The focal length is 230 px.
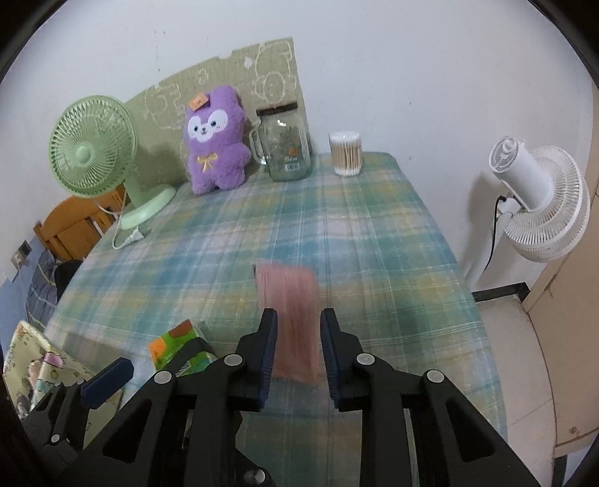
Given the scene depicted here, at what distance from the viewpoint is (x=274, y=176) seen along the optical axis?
0.397 meters

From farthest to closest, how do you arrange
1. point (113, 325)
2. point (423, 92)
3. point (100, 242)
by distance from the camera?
point (100, 242) > point (423, 92) > point (113, 325)

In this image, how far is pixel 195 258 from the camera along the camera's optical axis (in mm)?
290

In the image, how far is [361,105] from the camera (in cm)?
38.5

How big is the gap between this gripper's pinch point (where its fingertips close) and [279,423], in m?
0.085

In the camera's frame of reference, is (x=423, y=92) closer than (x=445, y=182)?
Yes

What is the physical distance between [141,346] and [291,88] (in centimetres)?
49.7

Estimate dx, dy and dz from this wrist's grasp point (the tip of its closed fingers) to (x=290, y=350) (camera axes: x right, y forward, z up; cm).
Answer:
(-0.6, 1.1, -2.3)

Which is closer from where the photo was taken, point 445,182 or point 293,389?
point 293,389

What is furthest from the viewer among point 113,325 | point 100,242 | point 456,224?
point 456,224

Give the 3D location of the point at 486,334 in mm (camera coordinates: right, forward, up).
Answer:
(167, 144, -68)

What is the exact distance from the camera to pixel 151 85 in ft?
1.118

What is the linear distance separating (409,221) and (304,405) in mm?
238

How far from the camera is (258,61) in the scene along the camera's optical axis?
33.0cm

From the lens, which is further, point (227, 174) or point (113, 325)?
point (227, 174)

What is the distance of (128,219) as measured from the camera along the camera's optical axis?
42.1 centimetres

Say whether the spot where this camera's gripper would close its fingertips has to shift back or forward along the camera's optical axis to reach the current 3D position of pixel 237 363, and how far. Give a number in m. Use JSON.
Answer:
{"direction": "back", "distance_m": 0.055}

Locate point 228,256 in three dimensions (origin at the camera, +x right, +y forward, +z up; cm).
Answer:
(-8.7, 28.0, 0.2)

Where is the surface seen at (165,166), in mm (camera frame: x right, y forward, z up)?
(-345, 498, 239)

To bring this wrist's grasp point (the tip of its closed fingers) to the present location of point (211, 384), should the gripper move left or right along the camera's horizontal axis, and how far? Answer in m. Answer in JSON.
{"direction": "left", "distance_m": 0.029}

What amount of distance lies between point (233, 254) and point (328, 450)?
23.5 cm

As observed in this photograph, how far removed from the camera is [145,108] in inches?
14.97

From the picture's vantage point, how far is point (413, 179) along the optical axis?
19.20 inches

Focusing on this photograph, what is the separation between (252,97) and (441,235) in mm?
431

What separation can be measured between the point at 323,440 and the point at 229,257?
22.5cm

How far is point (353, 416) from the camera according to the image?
0.430ft

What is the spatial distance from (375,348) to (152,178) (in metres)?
0.653
